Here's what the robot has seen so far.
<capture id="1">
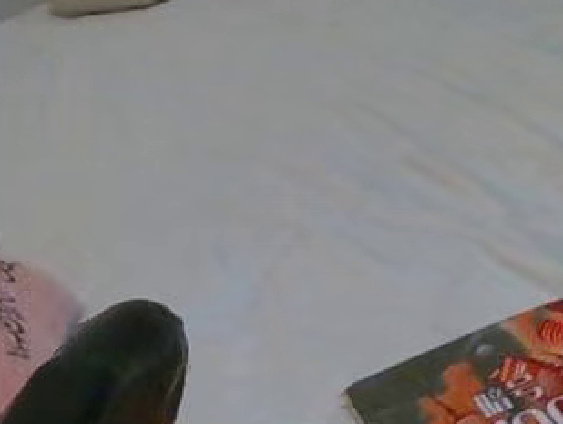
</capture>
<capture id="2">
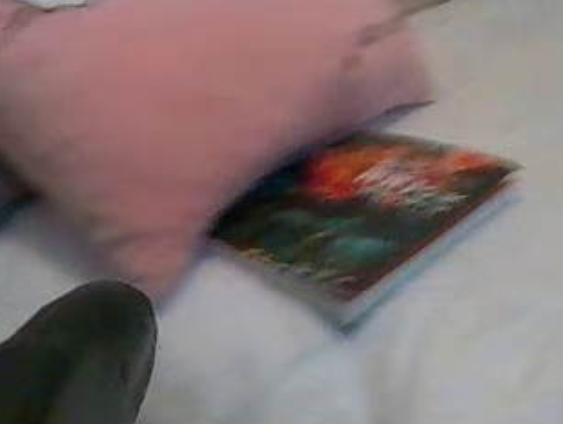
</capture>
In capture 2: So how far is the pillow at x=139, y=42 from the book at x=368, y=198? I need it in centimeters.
Just about 17.3 cm.
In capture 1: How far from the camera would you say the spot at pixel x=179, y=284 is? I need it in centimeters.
About 48.7 cm from the camera.
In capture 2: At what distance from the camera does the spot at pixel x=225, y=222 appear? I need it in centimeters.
The spot at pixel x=225, y=222 sits about 47.6 cm away.
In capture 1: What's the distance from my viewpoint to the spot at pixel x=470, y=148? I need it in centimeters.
The camera is 55.6 cm from the spot at pixel x=470, y=148.
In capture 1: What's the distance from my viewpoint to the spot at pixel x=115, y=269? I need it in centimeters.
It's 51.7 cm away.
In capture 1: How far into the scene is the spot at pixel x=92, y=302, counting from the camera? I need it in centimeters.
48.7 cm from the camera.
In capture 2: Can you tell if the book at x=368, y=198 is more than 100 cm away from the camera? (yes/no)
no
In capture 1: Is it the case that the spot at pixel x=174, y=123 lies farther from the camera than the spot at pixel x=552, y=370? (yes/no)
yes
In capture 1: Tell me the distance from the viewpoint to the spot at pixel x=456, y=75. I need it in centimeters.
Close to 66.1 cm.
